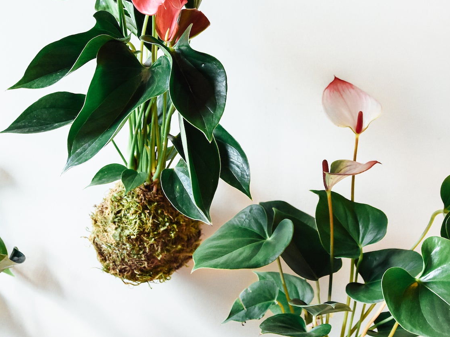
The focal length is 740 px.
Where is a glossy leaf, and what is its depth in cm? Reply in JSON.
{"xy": [113, 98], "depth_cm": 66.1}
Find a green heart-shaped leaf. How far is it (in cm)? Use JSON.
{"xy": [243, 242], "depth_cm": 73.5}
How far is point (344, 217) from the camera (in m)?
0.762
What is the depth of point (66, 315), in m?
0.900
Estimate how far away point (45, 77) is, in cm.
72.1
